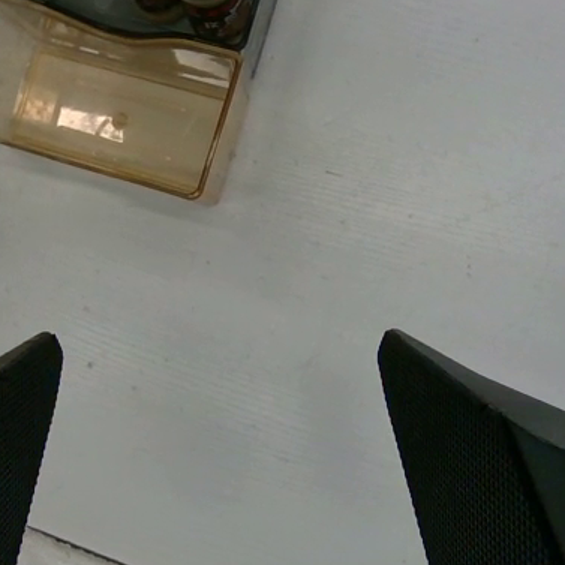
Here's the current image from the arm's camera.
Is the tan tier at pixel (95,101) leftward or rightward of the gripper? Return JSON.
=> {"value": "left"}
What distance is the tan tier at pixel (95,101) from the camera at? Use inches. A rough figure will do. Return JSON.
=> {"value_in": 15}
